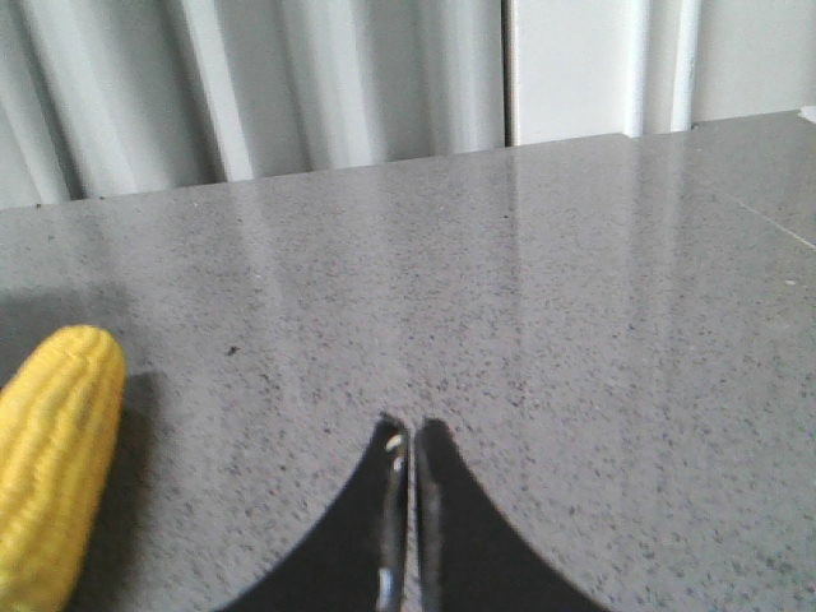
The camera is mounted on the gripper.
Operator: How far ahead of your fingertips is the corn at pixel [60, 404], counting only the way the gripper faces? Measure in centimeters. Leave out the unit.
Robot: 10.8
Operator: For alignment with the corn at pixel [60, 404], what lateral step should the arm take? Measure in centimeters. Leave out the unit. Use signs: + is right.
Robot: -13.0
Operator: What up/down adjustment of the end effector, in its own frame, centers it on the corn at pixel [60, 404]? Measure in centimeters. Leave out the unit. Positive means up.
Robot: -5.0
